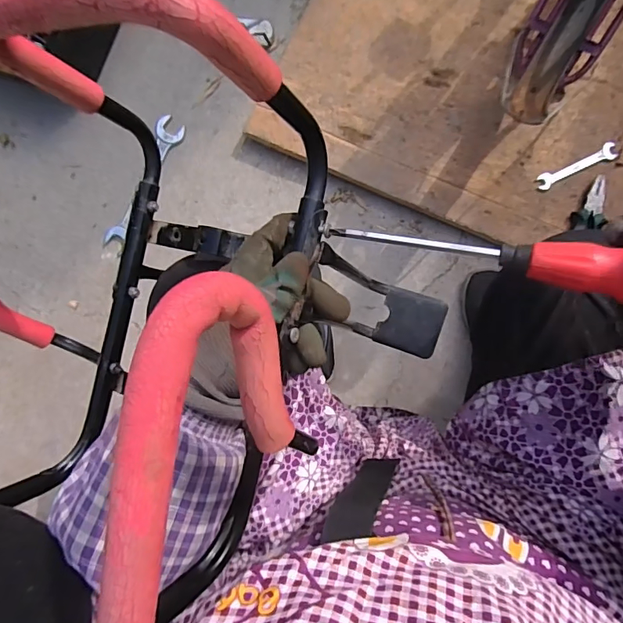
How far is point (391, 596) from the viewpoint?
20.9 cm

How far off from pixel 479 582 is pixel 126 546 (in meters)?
0.166

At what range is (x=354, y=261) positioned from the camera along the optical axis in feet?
2.819

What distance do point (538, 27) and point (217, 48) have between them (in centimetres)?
82.4

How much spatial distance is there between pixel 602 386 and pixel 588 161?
2.058ft

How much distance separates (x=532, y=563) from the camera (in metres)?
0.304

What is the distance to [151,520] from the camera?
16.5 centimetres

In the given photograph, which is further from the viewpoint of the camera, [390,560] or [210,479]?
[210,479]

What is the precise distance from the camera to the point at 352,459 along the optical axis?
0.438 metres

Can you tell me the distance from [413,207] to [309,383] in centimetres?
51.9

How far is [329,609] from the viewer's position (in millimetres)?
197

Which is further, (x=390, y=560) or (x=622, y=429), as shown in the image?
(x=622, y=429)

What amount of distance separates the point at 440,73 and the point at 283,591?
35.76 inches

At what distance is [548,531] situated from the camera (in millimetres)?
369

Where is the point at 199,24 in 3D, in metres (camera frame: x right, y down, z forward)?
(-0.053, -0.134, 0.215)

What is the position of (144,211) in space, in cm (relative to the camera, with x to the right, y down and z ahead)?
(-15.8, -9.3, 42.7)

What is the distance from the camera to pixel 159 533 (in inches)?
6.72

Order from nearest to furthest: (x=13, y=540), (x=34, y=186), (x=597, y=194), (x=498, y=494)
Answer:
(x=13, y=540) < (x=498, y=494) < (x=597, y=194) < (x=34, y=186)

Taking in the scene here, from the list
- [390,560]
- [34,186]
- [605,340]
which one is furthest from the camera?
[34,186]

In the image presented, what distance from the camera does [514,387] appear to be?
407mm

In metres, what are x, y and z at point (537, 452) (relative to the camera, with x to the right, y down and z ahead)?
(0.184, 0.116, 0.381)

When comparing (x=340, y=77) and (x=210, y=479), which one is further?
(x=340, y=77)

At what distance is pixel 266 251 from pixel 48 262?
75.2 centimetres
